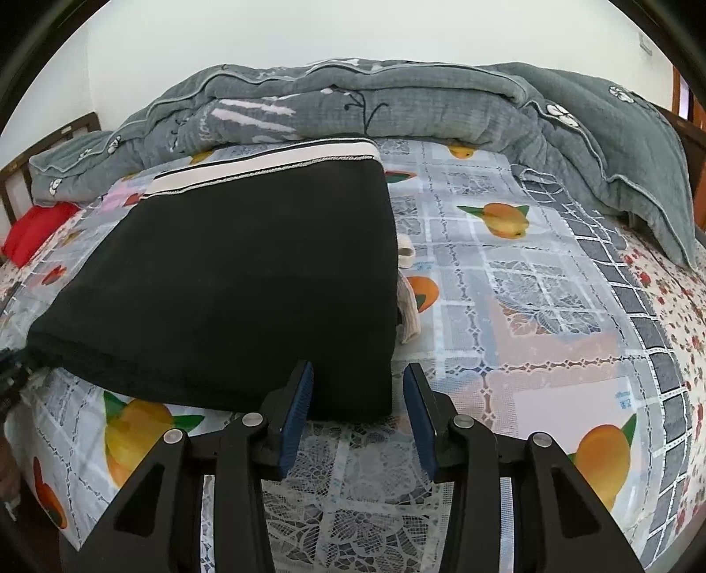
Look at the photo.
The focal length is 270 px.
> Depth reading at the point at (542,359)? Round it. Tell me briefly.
The depth is 12 cm.
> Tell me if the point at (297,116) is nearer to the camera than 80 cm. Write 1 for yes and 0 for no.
1
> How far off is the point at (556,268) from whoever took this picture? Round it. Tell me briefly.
Roughly 18 cm from the viewpoint.
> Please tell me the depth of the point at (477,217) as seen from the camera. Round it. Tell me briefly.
Around 24 cm.
